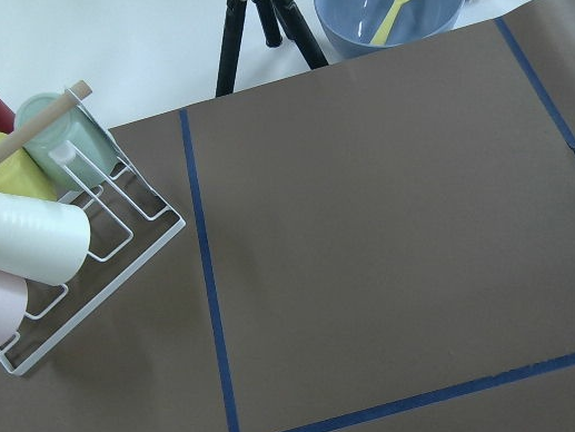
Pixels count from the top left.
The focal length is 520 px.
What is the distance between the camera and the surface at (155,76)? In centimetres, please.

about 82 centimetres

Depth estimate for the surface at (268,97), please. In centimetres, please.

about 63 centimetres

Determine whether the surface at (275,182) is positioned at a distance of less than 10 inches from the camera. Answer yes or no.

no

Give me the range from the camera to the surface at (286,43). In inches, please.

about 31 inches

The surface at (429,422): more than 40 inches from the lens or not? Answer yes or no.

no

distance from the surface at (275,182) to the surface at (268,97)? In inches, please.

about 5 inches

